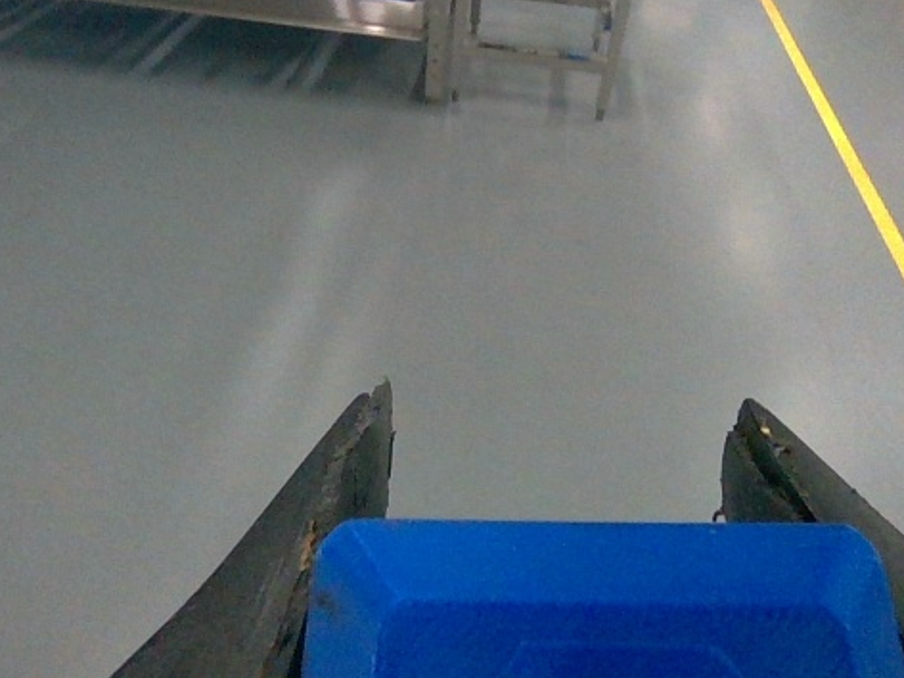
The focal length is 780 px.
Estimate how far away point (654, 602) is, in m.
0.062
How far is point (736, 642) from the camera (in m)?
0.065
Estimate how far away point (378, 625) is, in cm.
7.0
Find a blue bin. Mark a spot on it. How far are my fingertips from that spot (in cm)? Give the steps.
Where the fingertips would meet: at (564, 434), depth ≈ 10.0 cm
Blue bin: at (428, 608), depth ≈ 6.4 cm
Forward = object depth - fingertip depth = 6.4 - 10.0 = -3.6 cm
Right of the fingertips ≈ -1.4 cm
Down from the fingertips ≈ 0.6 cm
Straight-line distance = √(forward² + right² + down²) = √((-3.6)² + (-1.4)² + 0.6²) = 3.9 cm
